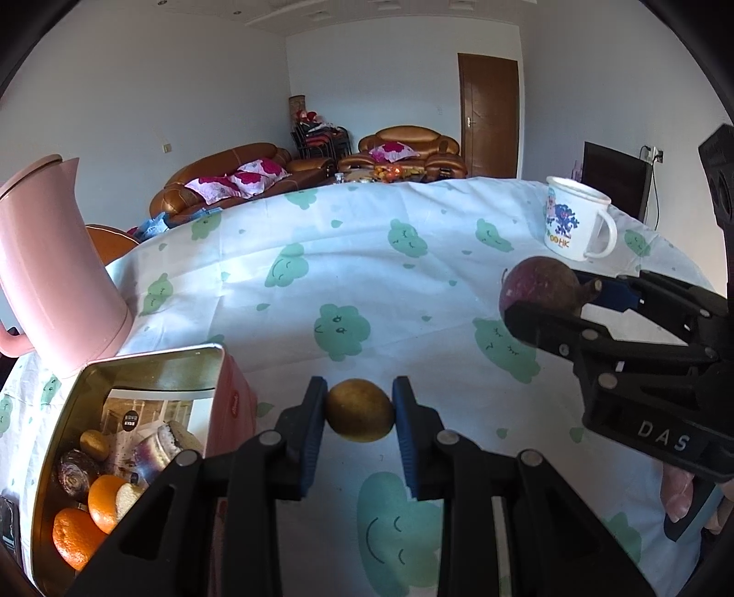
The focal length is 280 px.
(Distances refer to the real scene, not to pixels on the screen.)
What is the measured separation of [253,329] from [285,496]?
0.603 feet

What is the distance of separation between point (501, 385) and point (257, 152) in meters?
3.48

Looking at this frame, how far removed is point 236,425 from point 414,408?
0.10m

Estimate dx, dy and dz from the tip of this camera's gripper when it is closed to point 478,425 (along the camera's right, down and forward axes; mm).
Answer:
(71, 30, 15)

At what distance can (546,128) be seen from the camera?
7.408 feet

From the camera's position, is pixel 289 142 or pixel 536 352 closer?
pixel 536 352

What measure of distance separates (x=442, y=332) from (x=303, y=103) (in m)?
4.75

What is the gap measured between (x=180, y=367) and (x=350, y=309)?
0.14 m

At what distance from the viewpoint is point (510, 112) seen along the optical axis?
2.81m

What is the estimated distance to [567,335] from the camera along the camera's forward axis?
0.294ft

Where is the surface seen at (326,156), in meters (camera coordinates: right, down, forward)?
(-0.450, -2.162, 3.416)

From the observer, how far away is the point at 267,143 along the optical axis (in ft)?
9.63

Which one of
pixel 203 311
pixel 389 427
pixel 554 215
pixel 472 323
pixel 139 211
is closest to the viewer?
pixel 389 427

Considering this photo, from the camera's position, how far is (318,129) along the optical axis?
3.30 m

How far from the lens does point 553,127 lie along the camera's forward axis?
2.09 metres

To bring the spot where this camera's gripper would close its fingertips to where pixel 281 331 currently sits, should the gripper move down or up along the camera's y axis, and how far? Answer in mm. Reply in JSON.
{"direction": "up", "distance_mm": 21}

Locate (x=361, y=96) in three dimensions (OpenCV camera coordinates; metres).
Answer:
(0.032, -3.214, 3.231)

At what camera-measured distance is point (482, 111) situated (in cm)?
294.9

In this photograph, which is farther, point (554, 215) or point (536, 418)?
point (554, 215)

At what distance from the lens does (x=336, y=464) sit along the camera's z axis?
0.14 meters

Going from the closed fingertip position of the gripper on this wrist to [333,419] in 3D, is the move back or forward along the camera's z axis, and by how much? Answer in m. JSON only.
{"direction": "back", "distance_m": 0.027}

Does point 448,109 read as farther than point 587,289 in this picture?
Yes

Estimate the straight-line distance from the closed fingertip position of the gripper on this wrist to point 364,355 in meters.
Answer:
0.07

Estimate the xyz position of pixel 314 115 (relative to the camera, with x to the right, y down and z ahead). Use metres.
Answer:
(-0.673, -2.954, 3.393)

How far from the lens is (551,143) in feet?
7.43

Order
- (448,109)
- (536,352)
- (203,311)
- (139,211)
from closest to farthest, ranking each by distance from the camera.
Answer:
(536,352)
(203,311)
(139,211)
(448,109)

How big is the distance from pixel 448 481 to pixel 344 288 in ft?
0.71
